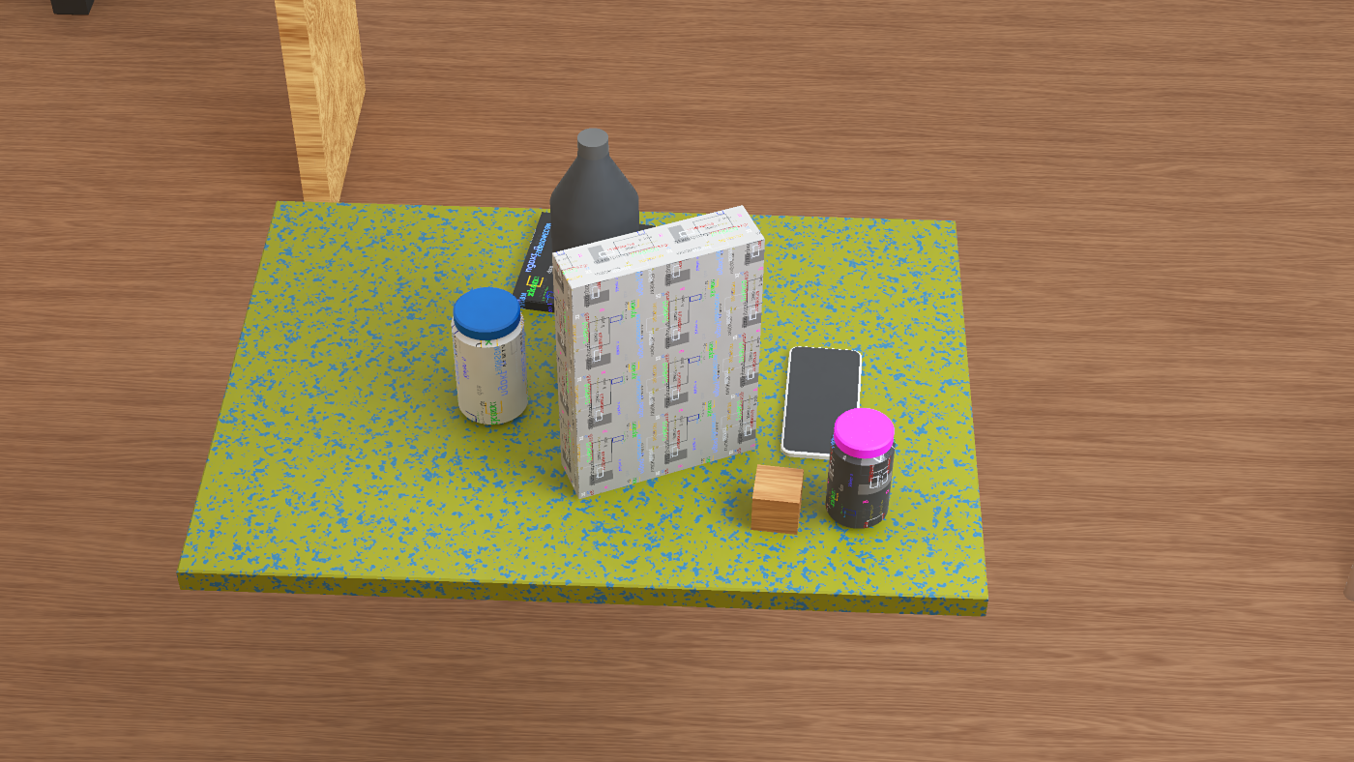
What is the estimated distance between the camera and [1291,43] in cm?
397.0

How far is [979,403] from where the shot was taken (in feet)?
10.765

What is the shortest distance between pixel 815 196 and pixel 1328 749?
130.1 centimetres

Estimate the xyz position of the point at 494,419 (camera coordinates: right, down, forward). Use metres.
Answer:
(-0.188, 0.039, 2.204)

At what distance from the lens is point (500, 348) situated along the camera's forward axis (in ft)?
7.017

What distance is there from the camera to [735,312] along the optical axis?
2049 millimetres

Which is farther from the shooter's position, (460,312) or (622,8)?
(622,8)

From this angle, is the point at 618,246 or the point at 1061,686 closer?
the point at 618,246

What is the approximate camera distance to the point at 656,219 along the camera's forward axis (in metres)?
2.458

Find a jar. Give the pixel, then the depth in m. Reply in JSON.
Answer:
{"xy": [489, 356], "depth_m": 2.142}

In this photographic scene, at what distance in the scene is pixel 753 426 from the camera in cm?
217.0

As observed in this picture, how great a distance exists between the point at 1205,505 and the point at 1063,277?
1.717 feet

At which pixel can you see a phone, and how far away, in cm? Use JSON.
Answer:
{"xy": [817, 397], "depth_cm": 223.8}

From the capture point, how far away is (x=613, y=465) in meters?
2.128

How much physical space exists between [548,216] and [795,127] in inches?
55.35

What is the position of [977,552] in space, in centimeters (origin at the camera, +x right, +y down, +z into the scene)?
(29.4, 16.8, 209.6)

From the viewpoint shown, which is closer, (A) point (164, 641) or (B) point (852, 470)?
(B) point (852, 470)

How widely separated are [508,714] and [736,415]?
2.831ft

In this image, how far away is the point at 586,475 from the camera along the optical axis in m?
2.122
